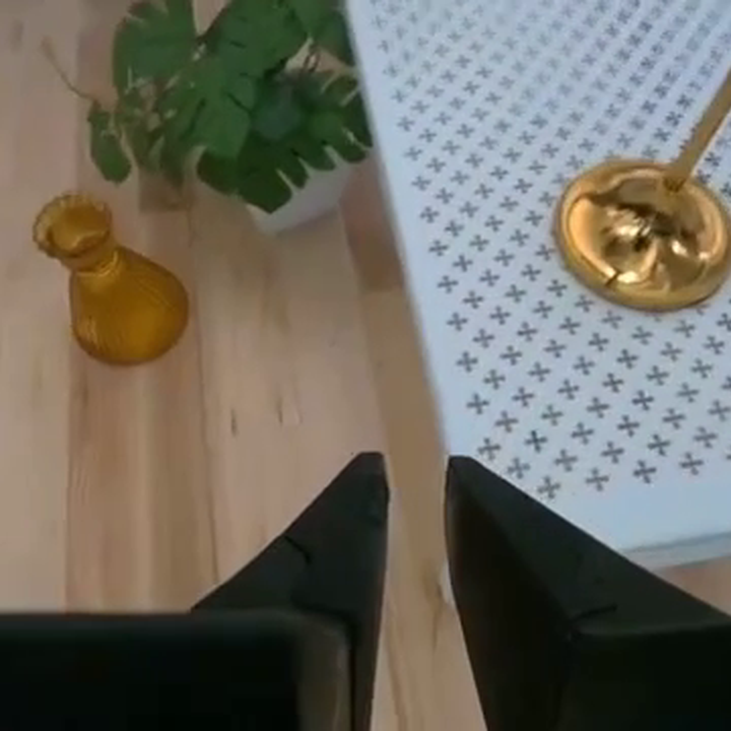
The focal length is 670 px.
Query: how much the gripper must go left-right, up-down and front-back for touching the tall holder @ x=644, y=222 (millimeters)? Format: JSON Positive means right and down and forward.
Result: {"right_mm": 96, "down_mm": -21, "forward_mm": 151}
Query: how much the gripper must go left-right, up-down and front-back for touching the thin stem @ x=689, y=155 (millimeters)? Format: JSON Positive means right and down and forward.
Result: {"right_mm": 102, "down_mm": -46, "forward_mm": 138}
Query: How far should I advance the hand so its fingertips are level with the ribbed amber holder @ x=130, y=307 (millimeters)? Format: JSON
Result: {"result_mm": 264}
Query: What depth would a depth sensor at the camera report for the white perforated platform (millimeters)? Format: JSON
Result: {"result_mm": 221}
